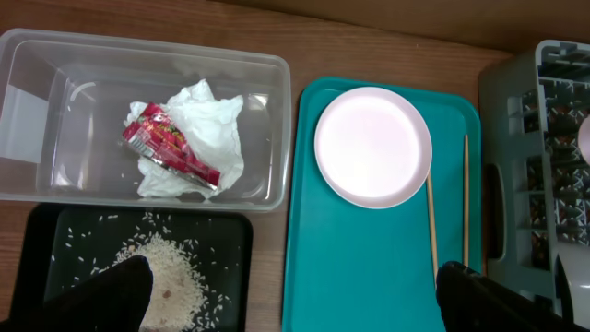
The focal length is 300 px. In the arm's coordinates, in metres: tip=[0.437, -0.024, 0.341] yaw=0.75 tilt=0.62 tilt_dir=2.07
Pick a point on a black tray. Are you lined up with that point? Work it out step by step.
Black tray: at (222, 230)
Where the gripper would land, going straight down: (253, 224)
Error right in the picture ≈ -0.044 m
Error up in the picture ≈ -0.009 m
Picture right, in the arm's axes = (cos(yaw), sin(yaw)) = (cos(0.75), sin(0.75)) = (0.732, 0.682)
Picture up, in the arm's axes = (-sin(yaw), cos(yaw)) = (-0.682, 0.732)
Move = error right × picture right + error up × picture up = -0.044 × (0.732, 0.682) + (-0.009) × (-0.682, 0.732) = (-0.026, -0.037) m
Target = tip + move = (0.437, -0.024) + (-0.026, -0.037) = (0.411, -0.061) m
Distance to move = √((-0.026)² + (-0.037)²) = 0.045 m
Lined up (within 0.02 m)? 0.045 ≥ 0.02, so no
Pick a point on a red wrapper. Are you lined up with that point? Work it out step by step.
Red wrapper: at (152, 135)
Where the gripper would land, going straight down: (253, 224)
Error right in the picture ≈ -0.132 m
Error up in the picture ≈ 0.112 m
Picture right, in the arm's axes = (cos(yaw), sin(yaw)) = (cos(0.75), sin(0.75)) = (0.732, 0.682)
Picture up, in the arm's axes = (-sin(yaw), cos(yaw)) = (-0.682, 0.732)
Move = error right × picture right + error up × picture up = -0.132 × (0.732, 0.682) + 0.112 × (-0.682, 0.732) = (-0.173, -0.008) m
Target = tip + move = (0.437, -0.024) + (-0.173, -0.008) = (0.264, -0.032) m
Distance to move = √((-0.173)² + (-0.008)²) = 0.173 m
Lined up (within 0.02 m)? 0.173 ≥ 0.02, so no
